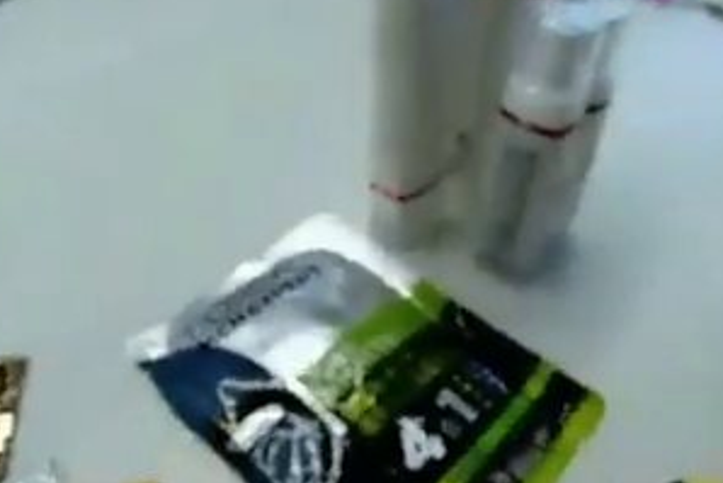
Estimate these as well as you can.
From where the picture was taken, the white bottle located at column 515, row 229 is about 213mm away.
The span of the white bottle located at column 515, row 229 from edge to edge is 29mm.
